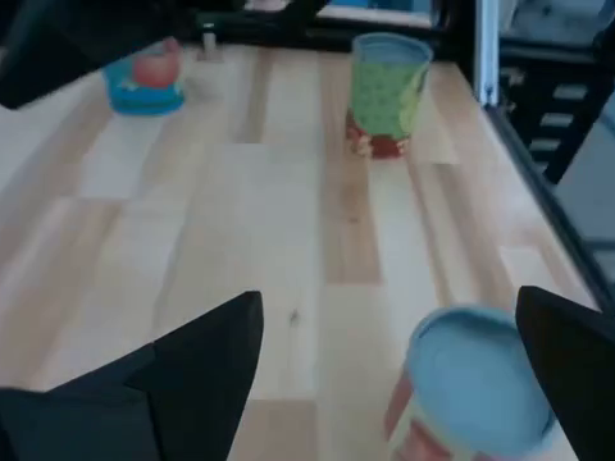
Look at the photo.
* **the green-labelled can seen at column 388, row 95 distance from viewpoint:** 12.9 inches.
* **the blue tomato can seen at column 144, row 82 depth (from camera):** 13.9 inches.
* **gripper opening for the green-labelled can seen at column 388, row 95:** 2.2 inches.
* **real length of the green-labelled can seen at column 388, row 95:** 4.1 inches.
